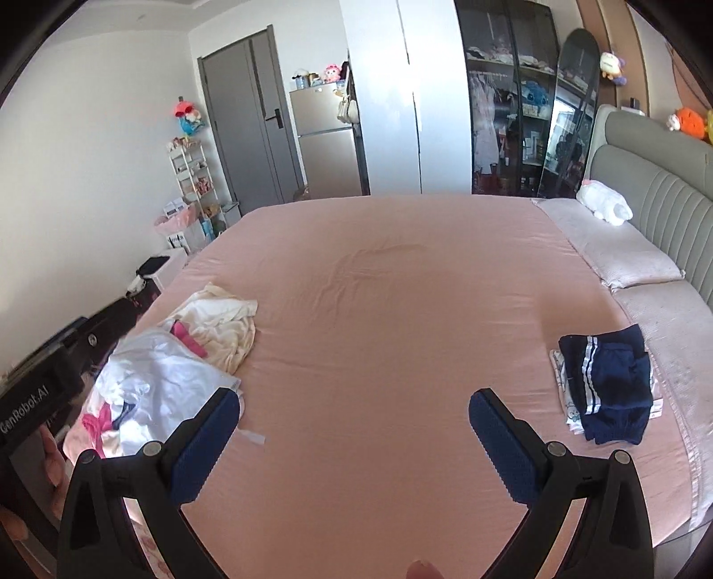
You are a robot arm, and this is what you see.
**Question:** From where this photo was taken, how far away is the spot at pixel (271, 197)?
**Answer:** 2.68 m

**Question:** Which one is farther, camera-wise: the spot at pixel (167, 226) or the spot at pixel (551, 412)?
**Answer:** the spot at pixel (167, 226)

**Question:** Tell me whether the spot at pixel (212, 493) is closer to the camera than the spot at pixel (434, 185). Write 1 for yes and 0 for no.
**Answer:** 1

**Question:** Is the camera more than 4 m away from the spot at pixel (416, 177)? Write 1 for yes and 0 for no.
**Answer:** 0

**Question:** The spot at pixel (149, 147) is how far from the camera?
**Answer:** 1.59 m

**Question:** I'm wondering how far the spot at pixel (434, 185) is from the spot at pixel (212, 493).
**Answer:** 2.10 m

